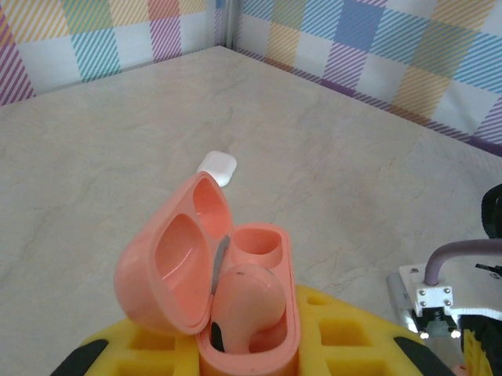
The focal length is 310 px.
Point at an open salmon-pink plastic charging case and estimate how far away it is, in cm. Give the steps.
Location: (251, 312)
Edges: (145, 226), (298, 345)
Apparent span = sqrt((298 - 145)^2 + (345 - 226)^2) = 194 px
Physical span ≈ 3.8 cm
Depth = focal length * physical span / apparent span = 310 * 3.8 / 194 = 6.1 cm
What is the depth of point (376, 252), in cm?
35.1
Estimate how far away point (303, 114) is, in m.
0.579
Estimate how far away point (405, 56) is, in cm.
63.5
